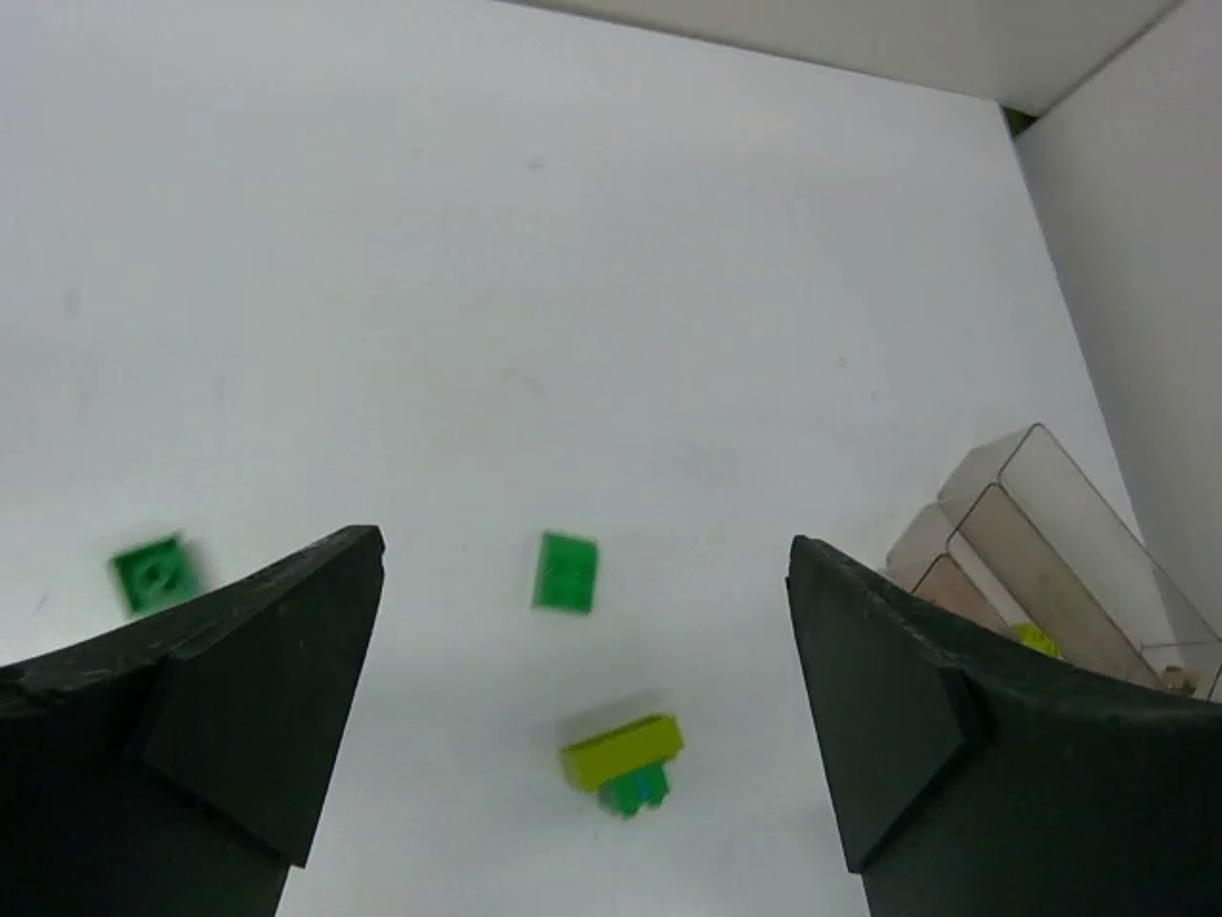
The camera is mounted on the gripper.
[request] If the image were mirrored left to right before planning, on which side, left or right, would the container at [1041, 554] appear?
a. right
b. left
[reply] b
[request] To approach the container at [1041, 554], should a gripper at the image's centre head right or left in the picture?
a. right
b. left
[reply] a
